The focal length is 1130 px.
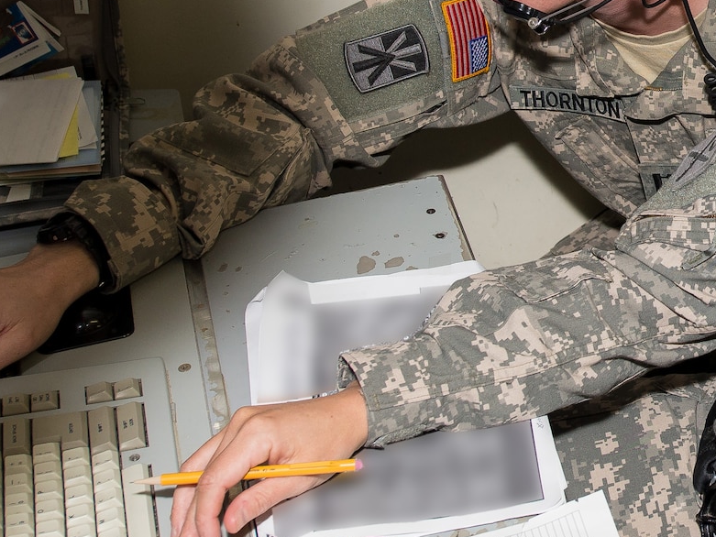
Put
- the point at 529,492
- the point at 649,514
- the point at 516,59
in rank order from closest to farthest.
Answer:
the point at 529,492 → the point at 649,514 → the point at 516,59

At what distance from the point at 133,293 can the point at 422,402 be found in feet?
1.20

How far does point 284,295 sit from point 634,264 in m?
0.39

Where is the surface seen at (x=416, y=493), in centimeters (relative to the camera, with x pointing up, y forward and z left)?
(-21, 106, -6)

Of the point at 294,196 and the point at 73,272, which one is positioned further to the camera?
the point at 294,196

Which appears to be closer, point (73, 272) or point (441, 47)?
point (73, 272)

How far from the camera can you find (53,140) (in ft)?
4.57

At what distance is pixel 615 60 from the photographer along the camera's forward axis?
1.53 m

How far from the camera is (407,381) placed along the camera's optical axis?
111 cm

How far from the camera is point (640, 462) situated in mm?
1367

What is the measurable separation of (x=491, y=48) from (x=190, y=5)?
503mm

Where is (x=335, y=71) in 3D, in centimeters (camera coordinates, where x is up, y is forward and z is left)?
(26, 150, 3)

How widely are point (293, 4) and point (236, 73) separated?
0.31 m

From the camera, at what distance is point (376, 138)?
153 cm

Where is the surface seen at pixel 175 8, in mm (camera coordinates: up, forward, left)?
(402, 1782, 277)

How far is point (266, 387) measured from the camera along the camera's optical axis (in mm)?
1154

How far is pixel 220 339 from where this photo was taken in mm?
1218

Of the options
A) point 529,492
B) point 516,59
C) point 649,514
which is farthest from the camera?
point 516,59

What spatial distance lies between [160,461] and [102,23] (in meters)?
0.79

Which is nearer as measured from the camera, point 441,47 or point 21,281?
point 21,281

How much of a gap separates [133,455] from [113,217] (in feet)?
0.97

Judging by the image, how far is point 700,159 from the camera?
125 centimetres

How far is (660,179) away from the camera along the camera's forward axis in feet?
5.38
